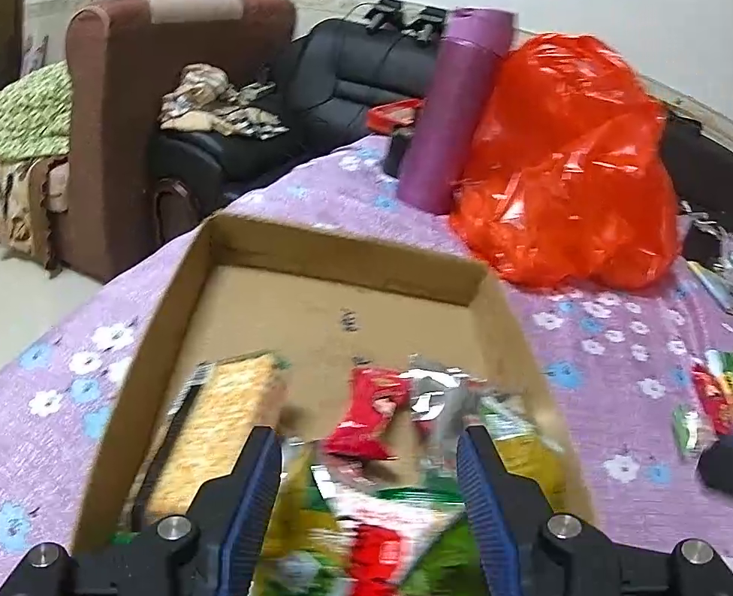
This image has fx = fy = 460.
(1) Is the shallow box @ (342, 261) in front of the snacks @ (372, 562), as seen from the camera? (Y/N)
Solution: N.
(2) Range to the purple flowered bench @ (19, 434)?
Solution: 17.4 cm.
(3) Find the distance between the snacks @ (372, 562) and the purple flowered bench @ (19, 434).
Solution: 18.1 cm.
